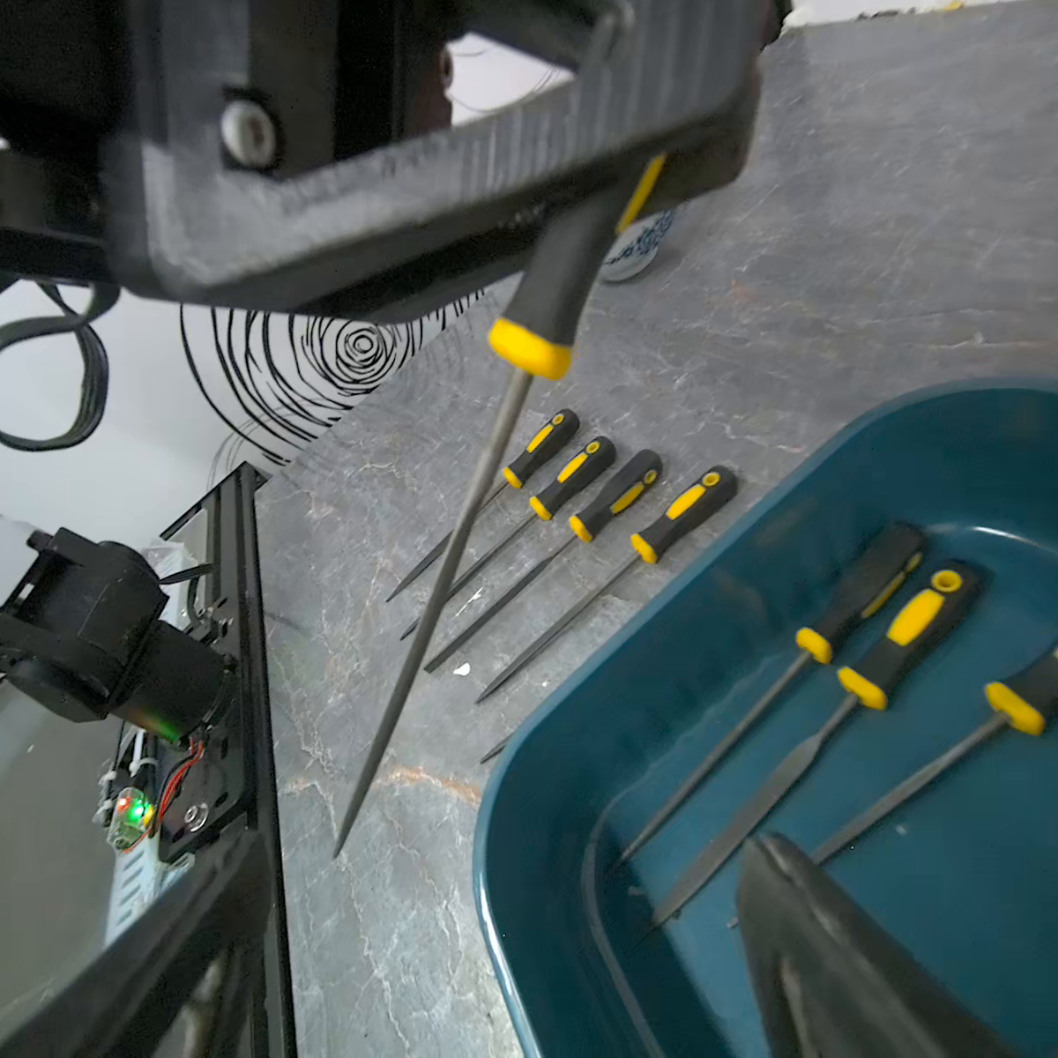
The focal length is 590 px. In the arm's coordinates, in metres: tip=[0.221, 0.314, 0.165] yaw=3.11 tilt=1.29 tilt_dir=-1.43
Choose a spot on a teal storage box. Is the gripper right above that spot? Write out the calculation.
Teal storage box: pixel (1001, 458)
Going straight down, the gripper lands at: (746, 1008)
Offset right in the image ≈ 0.137 m
Offset up in the image ≈ 0.134 m
Image right, in the arm's axes = (cos(yaw), sin(yaw)) = (cos(3.11), sin(3.11)) = (-1.000, 0.032)
Image up, in the arm's axes = (-sin(yaw), cos(yaw)) = (-0.032, -1.000)
Move = offset right · image right + offset up · image up = 0.137 · (-1.000, 0.032) + 0.134 · (-0.032, -1.000) = (-0.141, -0.130) m
Goal = tip + move = (0.221, 0.314) + (-0.141, -0.130) = (0.080, 0.184) m
Distance to move = √((-0.141)² + (-0.130)²) = 0.192 m
Lined up (within 0.02 m)? 0.192 ≥ 0.02, so no
